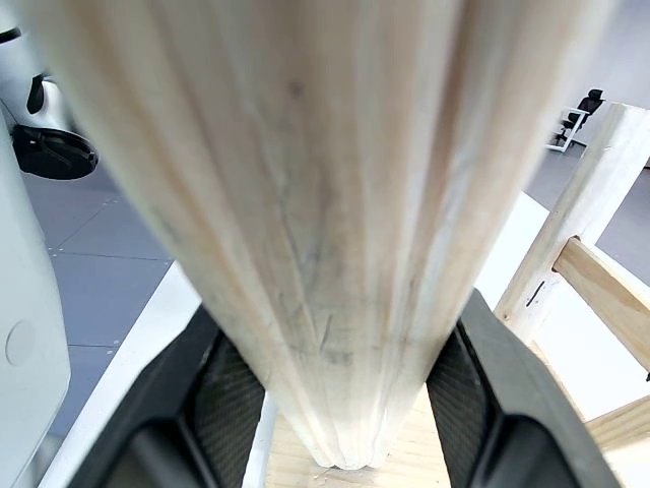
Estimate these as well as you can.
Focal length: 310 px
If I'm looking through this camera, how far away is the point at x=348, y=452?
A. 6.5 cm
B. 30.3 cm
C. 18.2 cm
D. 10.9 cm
D. 10.9 cm
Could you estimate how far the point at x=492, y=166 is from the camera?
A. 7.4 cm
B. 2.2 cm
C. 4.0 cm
C. 4.0 cm
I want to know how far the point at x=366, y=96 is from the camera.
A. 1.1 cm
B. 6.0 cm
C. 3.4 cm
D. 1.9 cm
C. 3.4 cm
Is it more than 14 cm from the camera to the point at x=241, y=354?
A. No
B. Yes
A. No
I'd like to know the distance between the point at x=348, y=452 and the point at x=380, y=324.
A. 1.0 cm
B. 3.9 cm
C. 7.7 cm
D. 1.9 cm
C. 7.7 cm
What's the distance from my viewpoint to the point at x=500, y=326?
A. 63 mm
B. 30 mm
A. 63 mm
